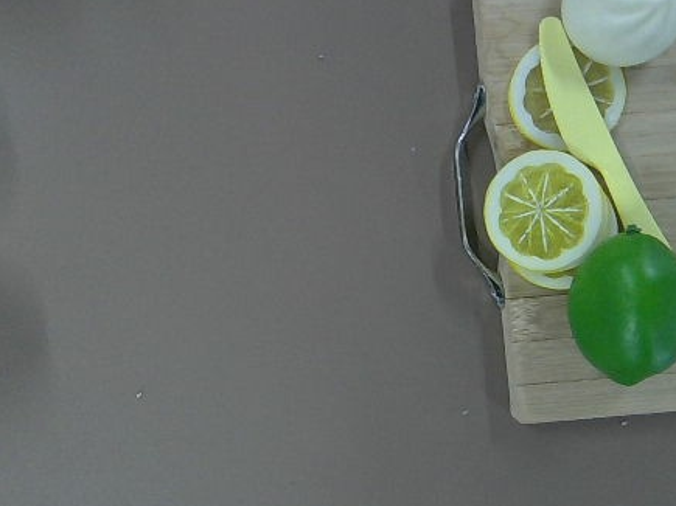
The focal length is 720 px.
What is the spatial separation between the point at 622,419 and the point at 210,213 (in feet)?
0.774

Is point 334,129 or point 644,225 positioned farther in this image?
point 334,129

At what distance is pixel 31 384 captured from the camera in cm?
36.7

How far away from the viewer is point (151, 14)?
0.375 meters

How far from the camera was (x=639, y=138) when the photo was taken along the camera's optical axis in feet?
1.198

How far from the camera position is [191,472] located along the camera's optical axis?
36.7 centimetres

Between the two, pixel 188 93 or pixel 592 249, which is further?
pixel 188 93

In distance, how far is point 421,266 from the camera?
0.374 meters

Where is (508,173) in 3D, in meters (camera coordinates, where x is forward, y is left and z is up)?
(0.345, -0.080, 0.038)

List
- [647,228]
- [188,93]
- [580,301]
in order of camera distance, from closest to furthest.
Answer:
[580,301] → [647,228] → [188,93]

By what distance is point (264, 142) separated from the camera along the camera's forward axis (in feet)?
1.228

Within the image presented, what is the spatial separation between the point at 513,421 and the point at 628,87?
0.581 ft

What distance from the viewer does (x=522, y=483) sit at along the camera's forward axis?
371mm

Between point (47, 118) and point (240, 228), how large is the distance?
116mm

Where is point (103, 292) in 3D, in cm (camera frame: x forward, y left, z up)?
(37.0, 12.1, -2.1)

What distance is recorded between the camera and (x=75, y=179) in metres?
0.372

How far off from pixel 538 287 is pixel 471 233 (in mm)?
43

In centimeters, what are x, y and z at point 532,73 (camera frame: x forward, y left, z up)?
(36.0, -9.5, 8.8)

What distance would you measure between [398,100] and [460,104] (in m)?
0.032

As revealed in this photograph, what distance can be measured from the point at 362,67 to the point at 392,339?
0.142 meters

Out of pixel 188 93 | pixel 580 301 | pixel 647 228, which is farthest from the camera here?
pixel 188 93

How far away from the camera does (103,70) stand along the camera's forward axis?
37.4 centimetres

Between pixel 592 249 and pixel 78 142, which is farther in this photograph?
pixel 78 142
